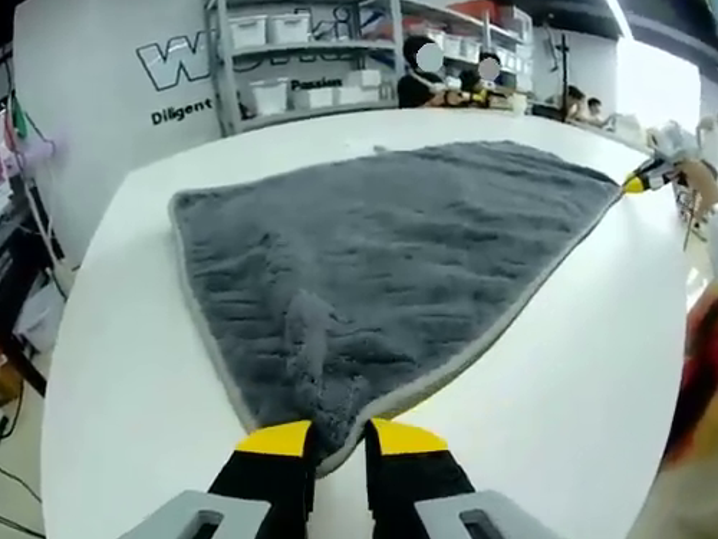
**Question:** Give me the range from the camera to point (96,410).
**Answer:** About 114 millimeters from the camera.

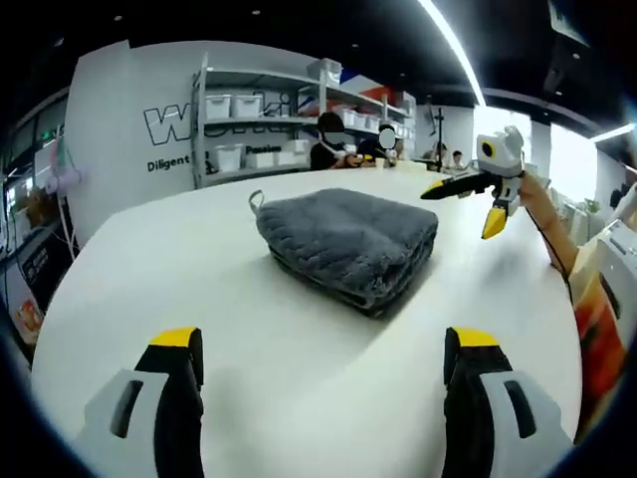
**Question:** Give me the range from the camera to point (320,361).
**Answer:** About 138 millimeters from the camera.

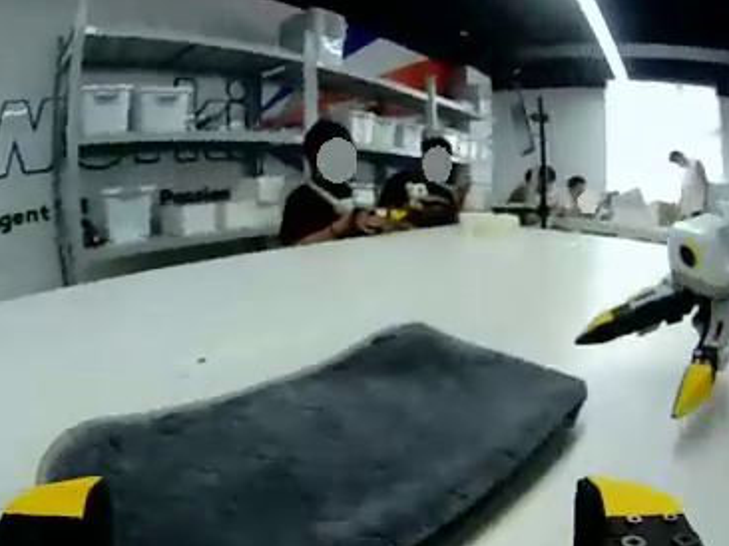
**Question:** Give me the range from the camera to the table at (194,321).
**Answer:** About 557 millimeters from the camera.

